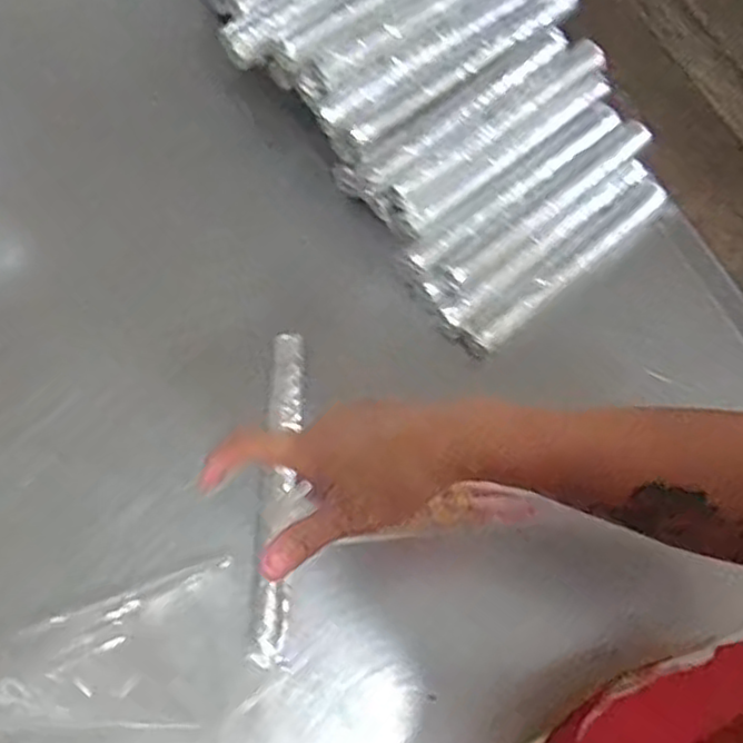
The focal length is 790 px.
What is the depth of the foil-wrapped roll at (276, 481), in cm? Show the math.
Edges: (294, 333), (265, 668)
Actual size ≈ 24.4 cm
Size in pixels = sqrt((294 - 265)^2 + (668 - 333)^2) = 336 px
Distance = focal length * actual size / size in pixels = 790 * 24.4 / 336 = 57.4 cm
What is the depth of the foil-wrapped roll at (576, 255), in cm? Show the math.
Edges: (467, 348), (661, 187)
Actual size ≈ 20.5 cm
Size in pixels = sqrt((661 - 467)^2 + (348 - 187)^2) = 252 px
Distance = focal length * actual size / size in pixels = 790 * 20.5 / 252 = 64.3 cm
